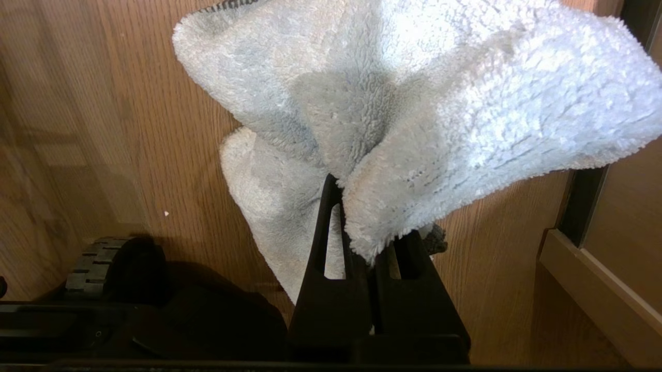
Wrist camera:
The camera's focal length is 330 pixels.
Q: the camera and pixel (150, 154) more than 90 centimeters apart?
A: No.
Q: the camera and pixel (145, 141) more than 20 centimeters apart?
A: Yes.
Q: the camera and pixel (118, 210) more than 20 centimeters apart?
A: Yes.
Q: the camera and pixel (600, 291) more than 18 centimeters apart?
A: Yes.
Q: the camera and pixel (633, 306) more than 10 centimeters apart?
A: Yes.
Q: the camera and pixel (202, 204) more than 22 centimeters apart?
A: Yes.
